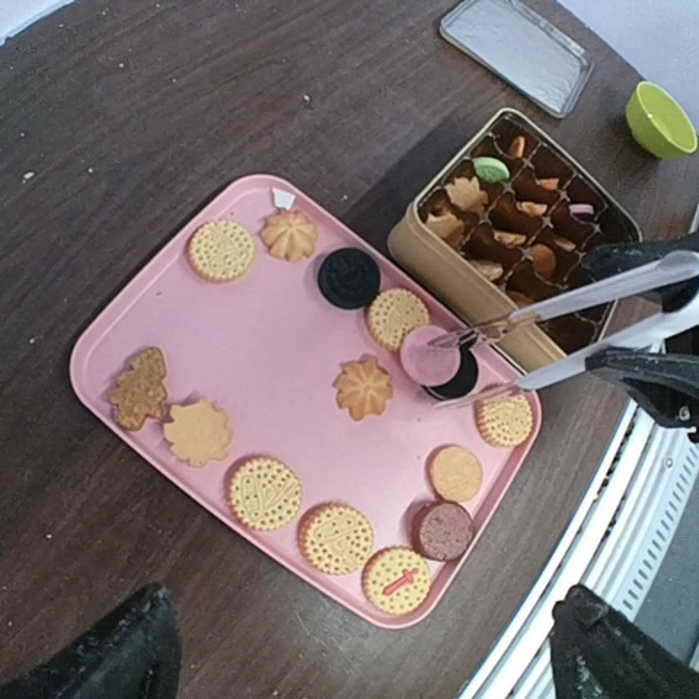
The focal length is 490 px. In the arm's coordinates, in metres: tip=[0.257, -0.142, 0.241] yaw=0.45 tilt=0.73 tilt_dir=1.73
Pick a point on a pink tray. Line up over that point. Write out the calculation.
Pink tray: pixel (258, 345)
Where the gripper would land: (277, 533)
Gap right in the image ≈ -0.019 m
Gap up in the image ≈ 0.127 m
Image right, in the arm's axes = (cos(yaw), sin(yaw)) = (cos(0.45), sin(0.45)) = (0.900, 0.435)
Image up, in the arm's axes = (-sin(yaw), cos(yaw)) = (-0.435, 0.900)
Move = gap right × image right + gap up × image up = -0.019 × (0.900, 0.435) + 0.127 × (-0.435, 0.900) = (-0.072, 0.106) m
Target = tip + move = (0.257, -0.142) + (-0.072, 0.106) = (0.185, -0.036) m
Length of the move = √((-0.072)² + 0.106²) = 0.128 m
Already lined up (within 0.02 m)? 0.128 ≥ 0.02, so no
